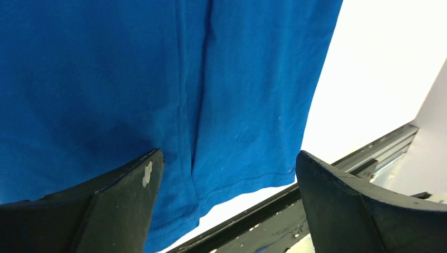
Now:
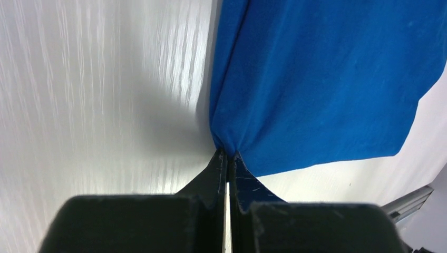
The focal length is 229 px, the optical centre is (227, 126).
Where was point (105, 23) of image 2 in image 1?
out of view
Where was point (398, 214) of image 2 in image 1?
[375, 161]
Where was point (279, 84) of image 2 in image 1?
out of view
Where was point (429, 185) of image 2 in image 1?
[413, 123]
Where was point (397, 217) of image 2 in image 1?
[374, 164]
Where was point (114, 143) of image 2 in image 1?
out of view
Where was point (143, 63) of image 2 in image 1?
out of view
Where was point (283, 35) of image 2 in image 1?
out of view
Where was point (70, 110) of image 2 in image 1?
out of view
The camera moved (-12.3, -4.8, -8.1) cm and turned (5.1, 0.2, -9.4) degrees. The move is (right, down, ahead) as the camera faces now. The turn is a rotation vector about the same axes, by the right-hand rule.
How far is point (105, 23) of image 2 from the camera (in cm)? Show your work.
In image 1: out of view, so can't triangulate
Depth ≈ 8.8 cm
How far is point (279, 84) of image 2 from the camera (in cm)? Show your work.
In image 1: out of view, so can't triangulate
Depth ≈ 14.4 cm
